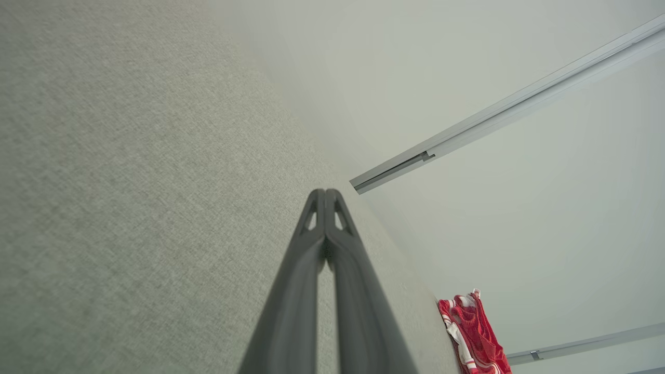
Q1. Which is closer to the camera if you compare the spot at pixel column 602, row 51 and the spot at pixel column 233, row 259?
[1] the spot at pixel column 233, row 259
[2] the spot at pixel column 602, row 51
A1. 1

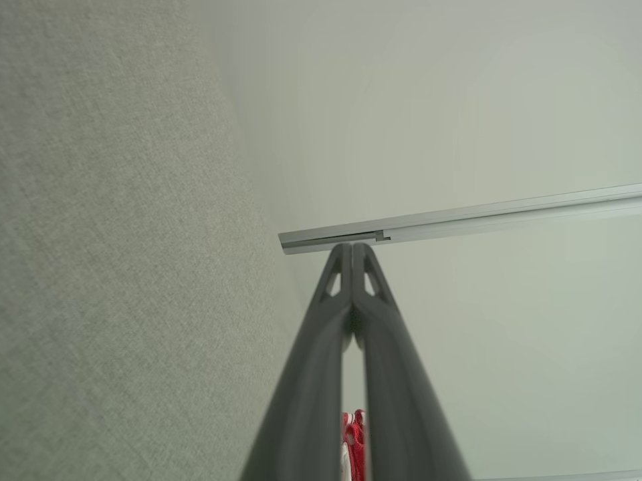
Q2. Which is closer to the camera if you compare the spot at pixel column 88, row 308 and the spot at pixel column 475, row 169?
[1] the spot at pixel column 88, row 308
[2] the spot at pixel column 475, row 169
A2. 1

